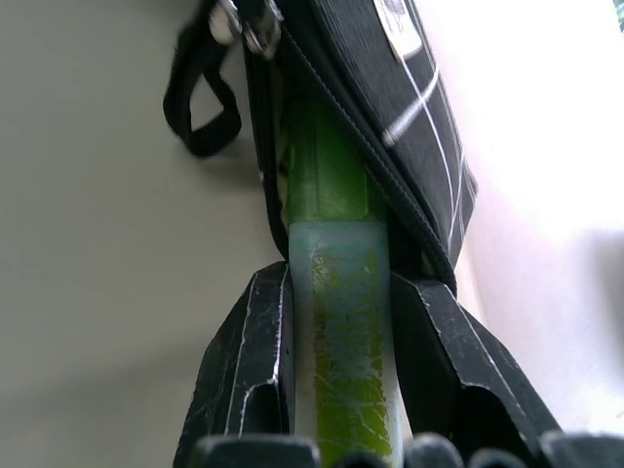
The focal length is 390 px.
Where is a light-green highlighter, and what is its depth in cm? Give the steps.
Location: (331, 194)
Endpoints: (294, 287), (389, 282)
Span in pixels = sqrt((389 - 294)**2 + (287 - 282)**2) = 95 px
Physical span ~ 2.2 cm
Distance from the camera = focal length * physical span / span in pixels = 390 * 2.2 / 95 = 9.0 cm
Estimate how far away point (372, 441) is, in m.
0.082
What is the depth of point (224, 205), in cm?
12.0
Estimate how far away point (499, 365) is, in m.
0.061
